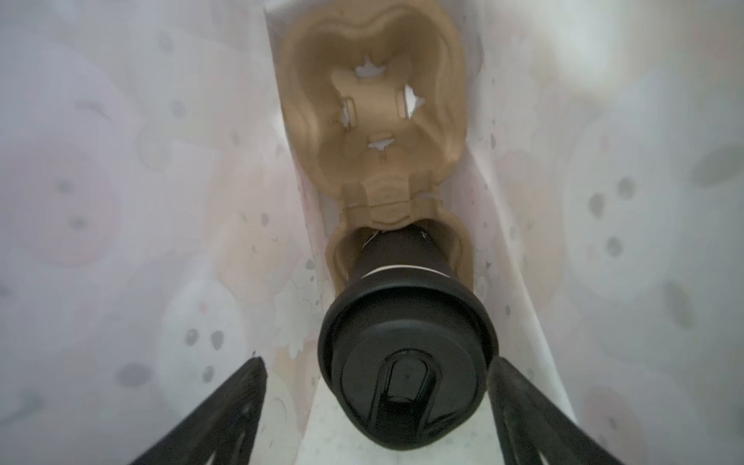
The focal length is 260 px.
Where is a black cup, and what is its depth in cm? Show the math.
Position in the image: (409, 346)
Edge pixels: (334, 393), (469, 290)
Size in pixels = sqrt((469 - 334)^2 + (393 - 290)^2) = 170 px
Physical size ≈ 7.9 cm
Distance from the camera = focal length * physical size / size in pixels = 260 * 7.9 / 170 = 12.1 cm
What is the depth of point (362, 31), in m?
0.145
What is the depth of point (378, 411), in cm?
13.0
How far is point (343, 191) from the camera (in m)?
0.176
